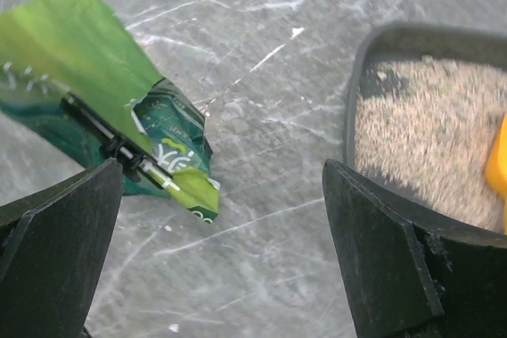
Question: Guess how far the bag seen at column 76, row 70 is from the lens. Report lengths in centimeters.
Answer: 27.7

